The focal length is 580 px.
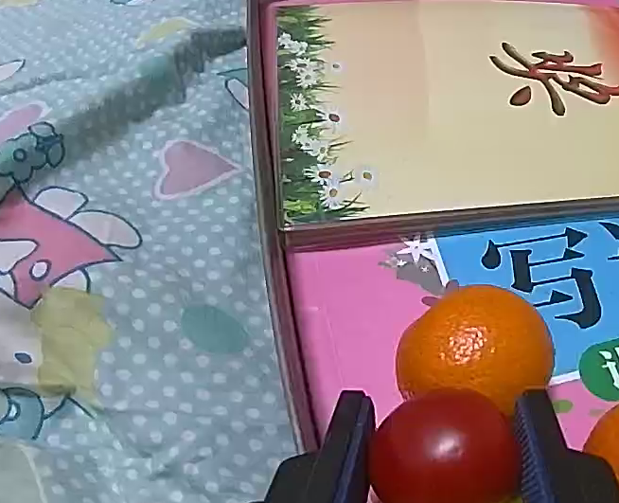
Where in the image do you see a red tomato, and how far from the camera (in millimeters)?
(445, 455), 99 millimeters

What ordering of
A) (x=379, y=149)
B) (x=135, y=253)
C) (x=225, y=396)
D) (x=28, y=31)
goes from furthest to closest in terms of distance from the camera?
(x=28, y=31) > (x=379, y=149) > (x=135, y=253) > (x=225, y=396)

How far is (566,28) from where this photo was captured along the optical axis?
9.96 inches

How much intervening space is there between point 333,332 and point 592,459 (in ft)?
0.308

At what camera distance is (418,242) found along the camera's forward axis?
0.617 feet

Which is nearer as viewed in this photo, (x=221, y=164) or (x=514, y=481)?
(x=514, y=481)

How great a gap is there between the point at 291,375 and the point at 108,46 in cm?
20.8

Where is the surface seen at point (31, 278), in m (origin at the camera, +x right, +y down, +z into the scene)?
(-0.088, 0.008, 0.168)

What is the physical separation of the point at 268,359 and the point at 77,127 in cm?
11.1

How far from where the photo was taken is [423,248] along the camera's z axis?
186mm

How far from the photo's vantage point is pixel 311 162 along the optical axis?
19.9 centimetres

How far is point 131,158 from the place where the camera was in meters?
0.211

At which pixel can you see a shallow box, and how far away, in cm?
(263, 125), 19.5 cm

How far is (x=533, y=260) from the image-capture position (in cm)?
18.0

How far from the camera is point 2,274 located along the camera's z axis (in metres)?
0.169

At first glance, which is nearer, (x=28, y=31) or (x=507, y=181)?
(x=507, y=181)

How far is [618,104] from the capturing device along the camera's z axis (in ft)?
0.707

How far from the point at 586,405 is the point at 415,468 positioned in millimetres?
76

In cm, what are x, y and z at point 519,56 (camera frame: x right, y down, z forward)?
(9.0, -8.8, 23.7)
